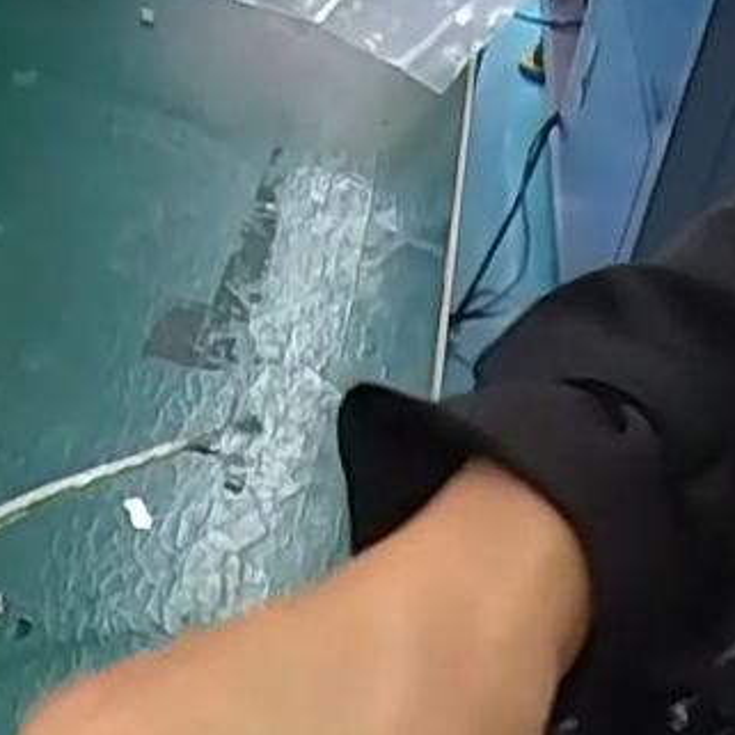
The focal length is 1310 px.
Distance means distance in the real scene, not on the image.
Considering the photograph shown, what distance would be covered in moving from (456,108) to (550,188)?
1.272 metres

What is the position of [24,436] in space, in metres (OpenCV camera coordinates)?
(-0.100, 0.020, 0.377)

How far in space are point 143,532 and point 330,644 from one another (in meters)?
0.153

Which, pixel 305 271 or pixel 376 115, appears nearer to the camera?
pixel 305 271

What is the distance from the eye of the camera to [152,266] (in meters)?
0.435

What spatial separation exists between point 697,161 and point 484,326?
524 mm

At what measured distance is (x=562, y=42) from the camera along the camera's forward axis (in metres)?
1.852

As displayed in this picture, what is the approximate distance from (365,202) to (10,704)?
226 mm

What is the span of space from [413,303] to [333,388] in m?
0.050

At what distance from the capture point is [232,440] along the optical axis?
385mm

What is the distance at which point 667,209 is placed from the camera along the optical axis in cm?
114.3

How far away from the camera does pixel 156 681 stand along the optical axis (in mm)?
210

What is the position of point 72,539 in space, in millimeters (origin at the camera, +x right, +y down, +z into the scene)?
(-80, 46, 352)

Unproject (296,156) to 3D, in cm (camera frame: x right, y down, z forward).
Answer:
(-2.7, -7.9, 48.6)

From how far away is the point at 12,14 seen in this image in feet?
1.859

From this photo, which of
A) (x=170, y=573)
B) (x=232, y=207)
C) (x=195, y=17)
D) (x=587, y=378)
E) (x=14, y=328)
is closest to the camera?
(x=587, y=378)

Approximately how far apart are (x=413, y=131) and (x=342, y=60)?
3.8cm

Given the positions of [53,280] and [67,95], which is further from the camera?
[67,95]

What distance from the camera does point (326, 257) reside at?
0.448 m

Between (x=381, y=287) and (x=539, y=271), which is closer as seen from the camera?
(x=381, y=287)

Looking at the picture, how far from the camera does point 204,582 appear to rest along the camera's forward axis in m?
0.347

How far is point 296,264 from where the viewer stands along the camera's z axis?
446 mm

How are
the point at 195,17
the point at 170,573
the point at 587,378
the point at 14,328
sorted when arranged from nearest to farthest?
the point at 587,378, the point at 170,573, the point at 14,328, the point at 195,17
